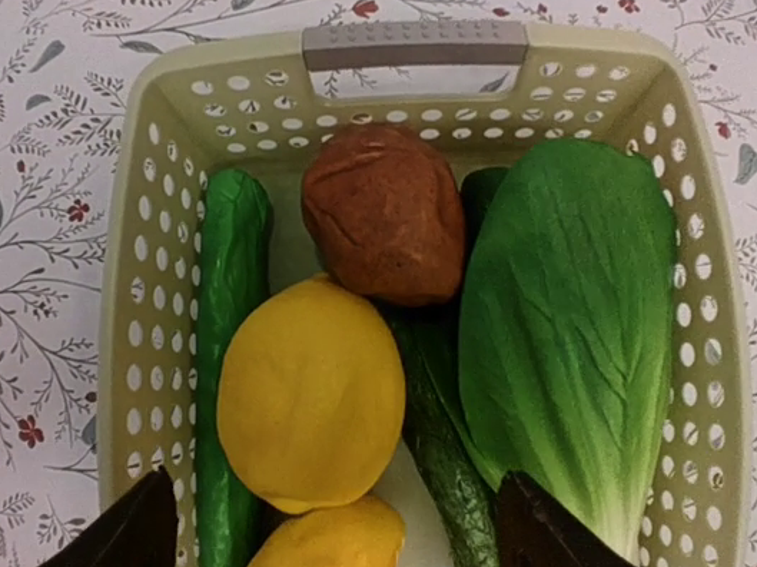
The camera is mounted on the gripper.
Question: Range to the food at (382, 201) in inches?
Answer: Approx. 6.1 inches

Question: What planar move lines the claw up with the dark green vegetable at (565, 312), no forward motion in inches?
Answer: 2.8 inches right, 0.4 inches up

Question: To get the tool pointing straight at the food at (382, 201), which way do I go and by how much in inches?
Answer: 0.6 inches right, 1.4 inches up

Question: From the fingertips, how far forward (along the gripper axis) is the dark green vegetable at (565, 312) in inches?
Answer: Approx. 2.2 inches

